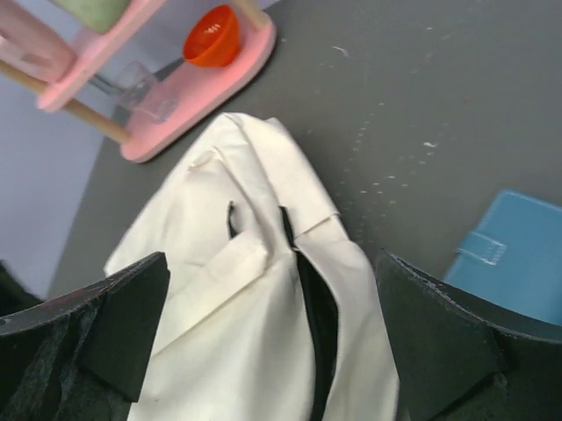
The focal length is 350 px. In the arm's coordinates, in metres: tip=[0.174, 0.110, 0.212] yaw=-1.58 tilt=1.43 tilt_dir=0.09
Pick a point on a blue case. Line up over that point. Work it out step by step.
Blue case: pixel (518, 255)
Spot straight below the gripper: (411, 334)
Error right in the picture ≈ 0.094 m
Error up in the picture ≈ 0.042 m
Picture right, in the arm's axes = (cos(yaw), sin(yaw)) = (cos(-1.58), sin(-1.58)) = (-0.009, -1.000)
Picture up, in the arm's axes = (-sin(yaw), cos(yaw)) = (1.000, -0.009)
Move = error right × picture right + error up × picture up = 0.094 × (-0.009, -1.000) + 0.042 × (1.000, -0.009) = (0.041, -0.094) m
Target = tip + move = (0.174, 0.110) + (0.041, -0.094) = (0.215, 0.016) m
Distance to move = √(0.041² + (-0.094)²) = 0.103 m
Lined up before the move (within 0.02 m)? 0.103 ≥ 0.02, so no
